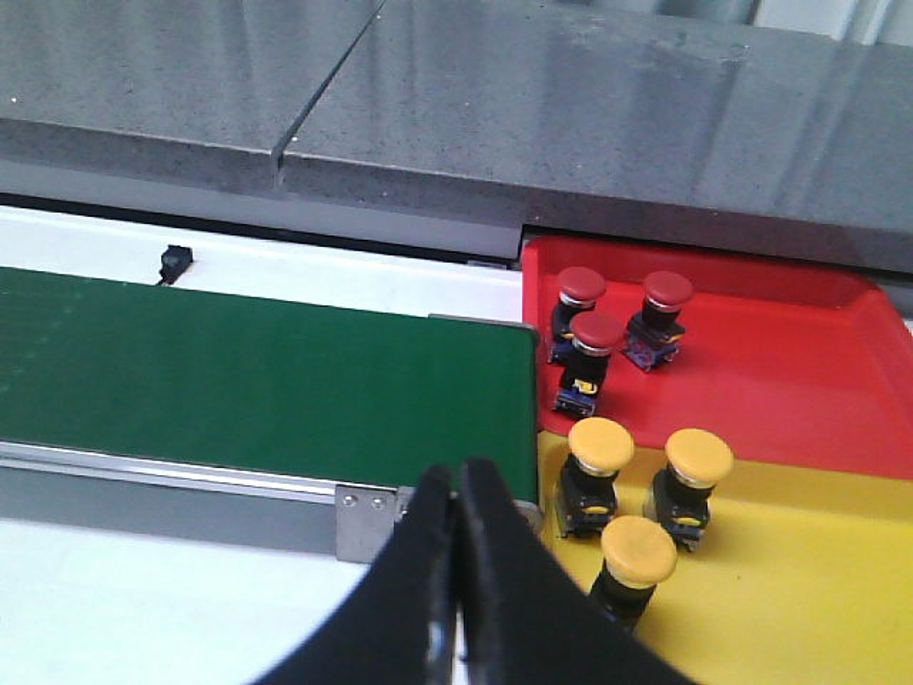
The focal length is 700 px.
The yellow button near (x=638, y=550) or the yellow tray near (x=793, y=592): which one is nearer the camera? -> the yellow button
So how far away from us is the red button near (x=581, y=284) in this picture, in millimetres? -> 528mm
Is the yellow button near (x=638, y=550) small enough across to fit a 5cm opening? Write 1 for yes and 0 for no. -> 1
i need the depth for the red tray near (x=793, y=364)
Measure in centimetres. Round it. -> 59cm
